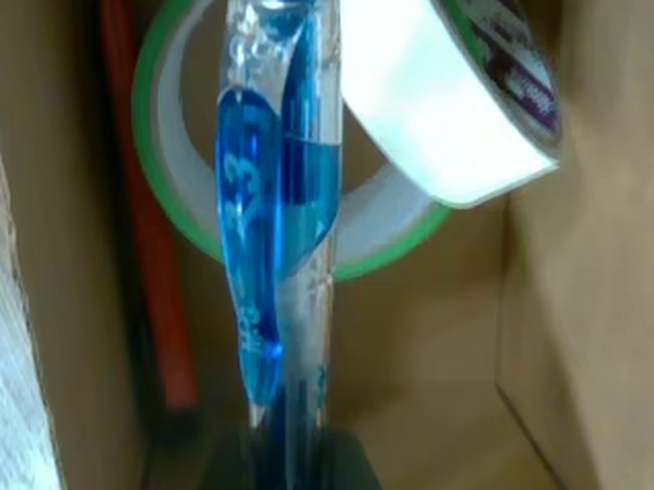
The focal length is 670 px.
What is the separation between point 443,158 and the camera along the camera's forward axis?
0.449 ft

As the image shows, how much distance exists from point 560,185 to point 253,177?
14.8 centimetres

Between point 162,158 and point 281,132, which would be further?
point 162,158

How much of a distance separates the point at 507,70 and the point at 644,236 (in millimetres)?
53

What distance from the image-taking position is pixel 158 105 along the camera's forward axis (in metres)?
0.165

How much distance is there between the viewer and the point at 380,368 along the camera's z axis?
0.832 feet

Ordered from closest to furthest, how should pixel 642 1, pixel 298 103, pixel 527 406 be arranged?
pixel 298 103 → pixel 642 1 → pixel 527 406

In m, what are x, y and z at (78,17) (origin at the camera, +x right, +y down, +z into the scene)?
(-0.067, -0.061, 0.172)

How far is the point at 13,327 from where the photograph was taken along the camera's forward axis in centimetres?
23.2

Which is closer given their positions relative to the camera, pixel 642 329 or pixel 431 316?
pixel 642 329

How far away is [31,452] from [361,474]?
0.215 meters

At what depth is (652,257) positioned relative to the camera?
0.547ft

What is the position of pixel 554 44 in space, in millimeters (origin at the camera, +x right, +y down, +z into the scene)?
(65, -58, 192)

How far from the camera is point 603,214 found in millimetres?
183

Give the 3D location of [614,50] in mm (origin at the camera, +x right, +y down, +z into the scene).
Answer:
(71, -48, 166)

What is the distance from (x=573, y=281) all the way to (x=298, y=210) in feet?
0.488

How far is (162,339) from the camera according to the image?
0.719 ft

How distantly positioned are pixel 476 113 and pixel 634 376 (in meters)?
0.096

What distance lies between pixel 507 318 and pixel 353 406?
2.62 inches

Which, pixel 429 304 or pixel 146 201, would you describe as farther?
pixel 429 304

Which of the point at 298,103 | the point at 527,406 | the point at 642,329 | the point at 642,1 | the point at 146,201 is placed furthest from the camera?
the point at 527,406

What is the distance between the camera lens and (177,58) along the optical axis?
0.163 metres

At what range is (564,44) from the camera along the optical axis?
186mm
